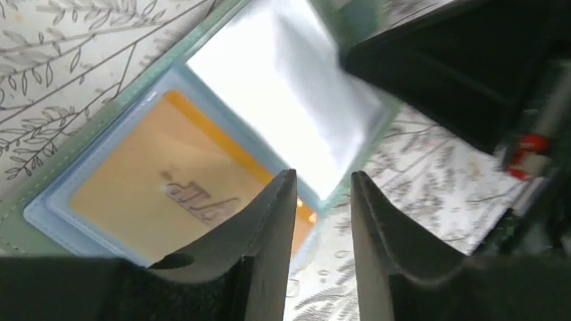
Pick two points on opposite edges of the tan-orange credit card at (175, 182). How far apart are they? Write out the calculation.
True size ~ 5.7 cm
Opposite edges: (122, 241), (222, 131)
Size in the image = sqrt((222 - 122)**2 + (241 - 131)**2) = 149 px
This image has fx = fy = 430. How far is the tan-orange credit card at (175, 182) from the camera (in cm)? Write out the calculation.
Distance from the camera = focal length * true size / size in the image = 430 * 5.7 / 149 = 16.4 cm
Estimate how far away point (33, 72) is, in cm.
14.6
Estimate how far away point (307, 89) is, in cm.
20.6
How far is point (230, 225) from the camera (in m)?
0.095
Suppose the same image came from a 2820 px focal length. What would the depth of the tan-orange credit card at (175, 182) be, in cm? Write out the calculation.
Distance from the camera = focal length * true size / size in the image = 2820 * 5.7 / 149 = 107.9 cm
